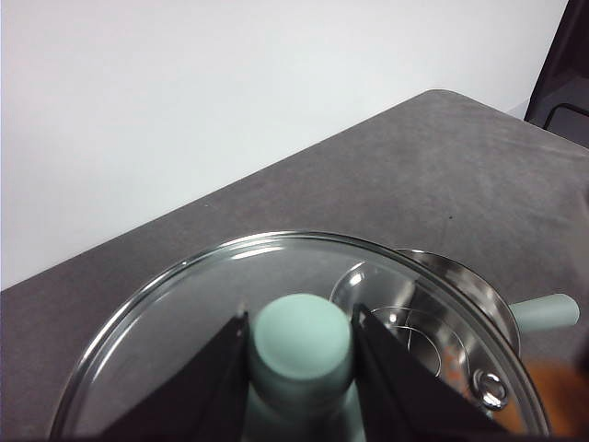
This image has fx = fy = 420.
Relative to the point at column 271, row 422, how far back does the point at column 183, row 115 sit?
Close to 471 mm.
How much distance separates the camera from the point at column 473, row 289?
The point at column 473, row 289 sits about 375 mm away.
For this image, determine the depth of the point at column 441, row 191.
I'd say 705 mm.
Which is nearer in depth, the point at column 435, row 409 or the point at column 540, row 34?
That's the point at column 435, row 409.
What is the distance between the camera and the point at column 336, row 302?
Roughly 179 mm.
